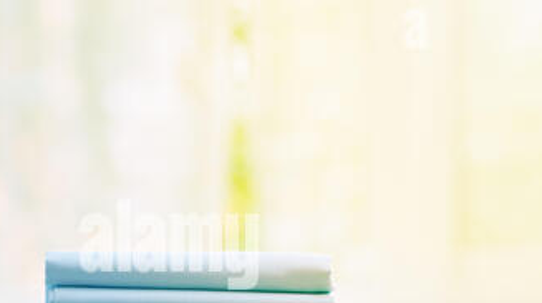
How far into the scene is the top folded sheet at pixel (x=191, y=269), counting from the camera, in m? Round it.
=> 0.94 metres.
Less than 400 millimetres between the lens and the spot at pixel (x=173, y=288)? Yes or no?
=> No.
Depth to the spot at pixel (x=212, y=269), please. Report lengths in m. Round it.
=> 0.94 metres.
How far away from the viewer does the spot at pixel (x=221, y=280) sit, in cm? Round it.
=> 94 centimetres.
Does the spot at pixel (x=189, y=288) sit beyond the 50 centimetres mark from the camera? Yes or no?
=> Yes.
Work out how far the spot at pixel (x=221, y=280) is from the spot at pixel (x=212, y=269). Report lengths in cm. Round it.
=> 1 centimetre.
